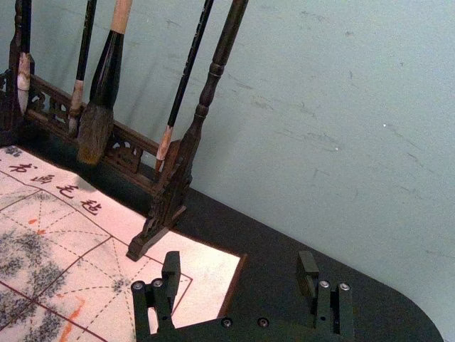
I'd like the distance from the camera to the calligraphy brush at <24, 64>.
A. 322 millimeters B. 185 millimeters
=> A.
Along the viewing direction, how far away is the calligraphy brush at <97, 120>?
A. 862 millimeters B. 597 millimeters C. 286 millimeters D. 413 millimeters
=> C.
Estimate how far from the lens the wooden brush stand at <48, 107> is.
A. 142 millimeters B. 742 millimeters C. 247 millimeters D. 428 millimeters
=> D.
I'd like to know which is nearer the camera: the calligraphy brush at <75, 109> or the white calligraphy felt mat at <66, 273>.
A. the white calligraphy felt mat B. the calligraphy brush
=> A.
